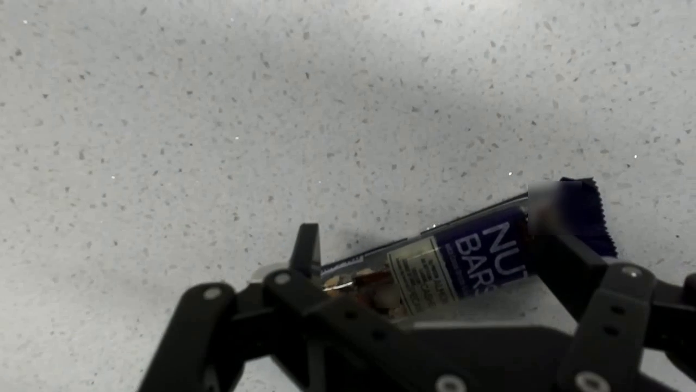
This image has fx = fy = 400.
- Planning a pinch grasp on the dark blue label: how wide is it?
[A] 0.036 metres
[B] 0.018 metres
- A
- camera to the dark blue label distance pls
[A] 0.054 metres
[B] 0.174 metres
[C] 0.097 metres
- B
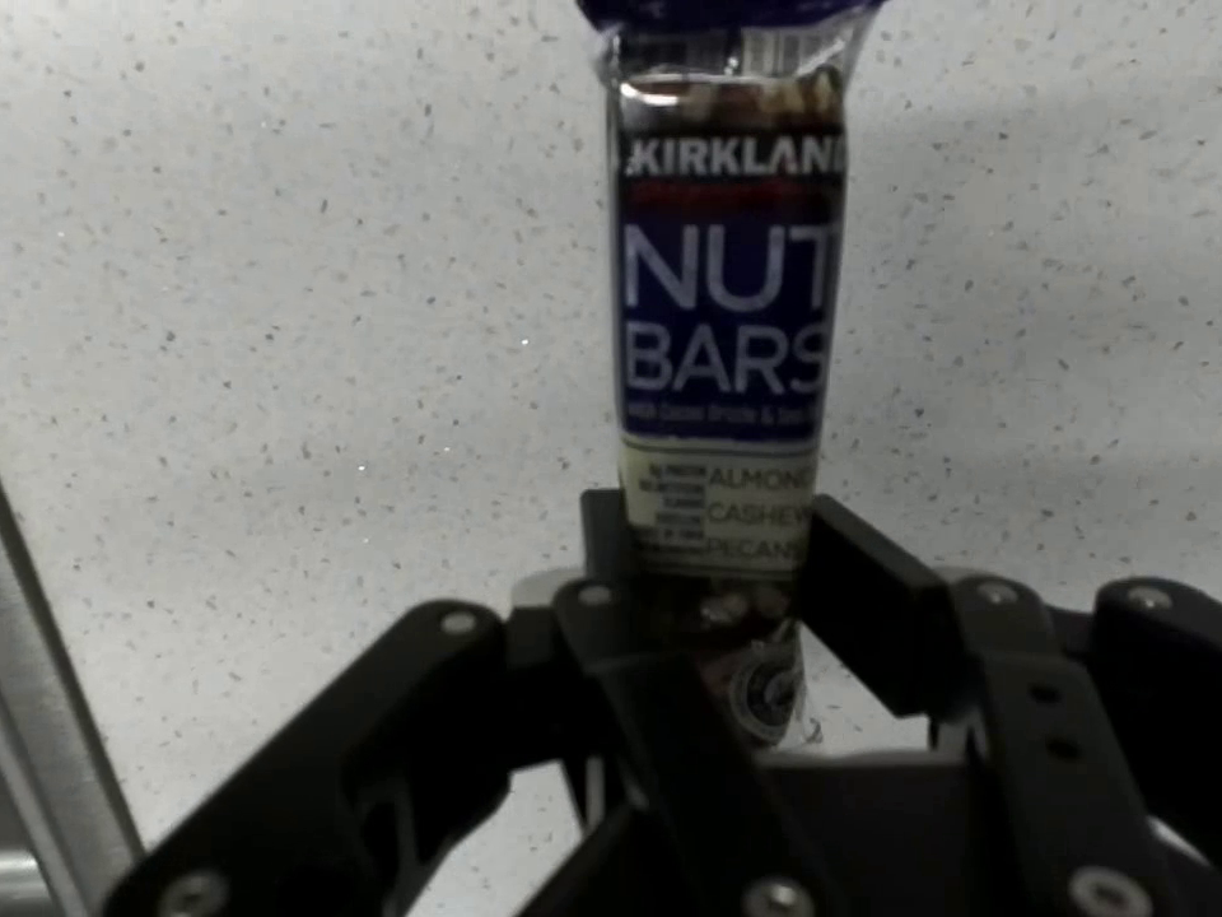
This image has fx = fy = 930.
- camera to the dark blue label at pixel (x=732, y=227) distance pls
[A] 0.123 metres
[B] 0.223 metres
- A
